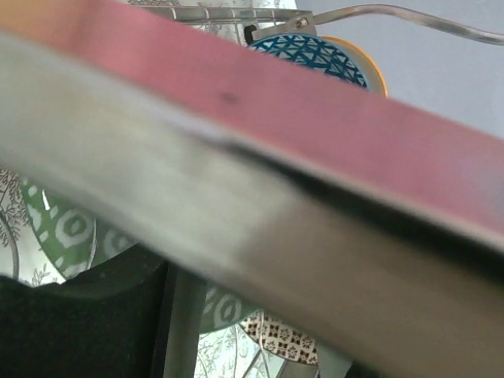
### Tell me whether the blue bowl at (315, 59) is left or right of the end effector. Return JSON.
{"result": "right"}

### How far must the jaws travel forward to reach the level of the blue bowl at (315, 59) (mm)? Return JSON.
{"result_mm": 138}

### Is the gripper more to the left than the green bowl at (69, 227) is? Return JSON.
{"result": false}

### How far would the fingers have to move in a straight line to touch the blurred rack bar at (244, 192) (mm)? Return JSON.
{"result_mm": 81}

